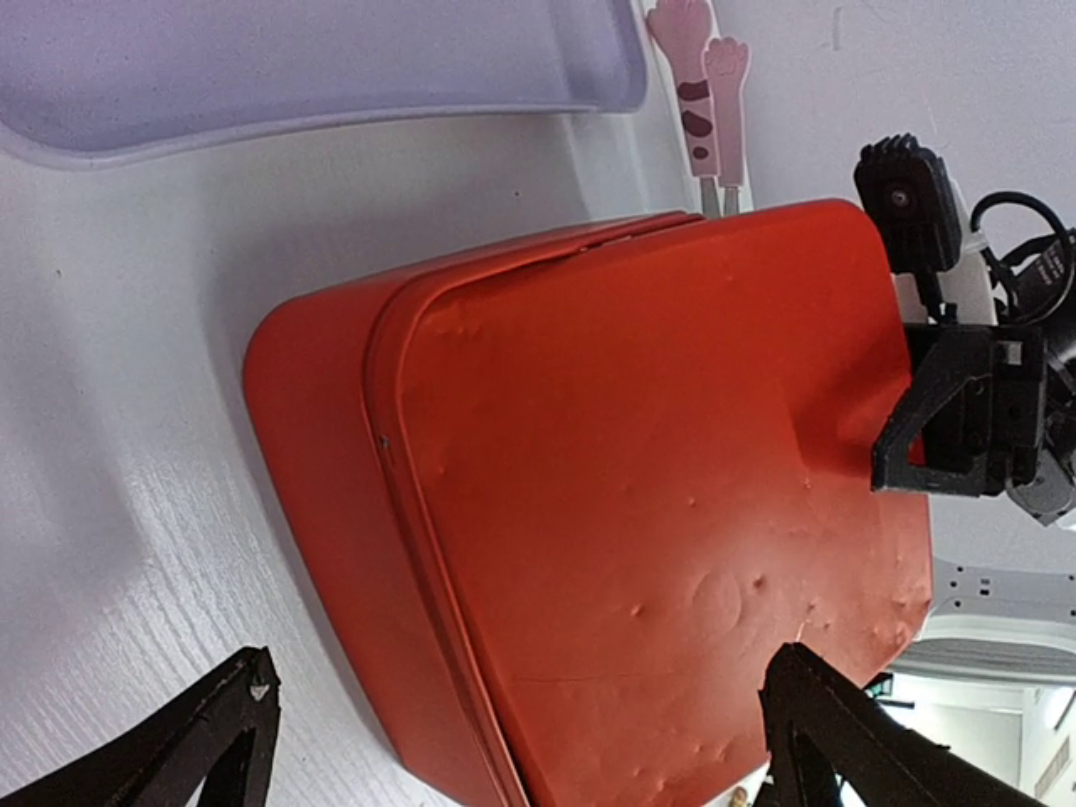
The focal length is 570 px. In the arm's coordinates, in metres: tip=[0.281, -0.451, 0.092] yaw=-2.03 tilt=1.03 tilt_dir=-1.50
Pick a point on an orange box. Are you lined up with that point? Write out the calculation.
Orange box: at (569, 454)
Going straight down, the gripper lands at: (277, 590)
Gap right in the image ≈ 0.030 m
Gap up in the image ≈ 0.039 m
Image right, in the arm's axes = (cos(yaw), sin(yaw)) = (cos(-2.03), sin(-2.03)) = (-0.443, -0.896)
Image up, in the arm's axes = (-sin(yaw), cos(yaw)) = (0.896, -0.443)
Move = gap right × image right + gap up × image up = 0.030 × (-0.443, -0.896) + 0.039 × (0.896, -0.443) = (0.022, -0.044) m
Goal = tip + move = (0.281, -0.451) + (0.022, -0.044) = (0.303, -0.495) m
Length of the move = √(0.022² + (-0.044)²) = 0.049 m
Lined up (within 0.02 m)? 0.049 ≥ 0.02, so no
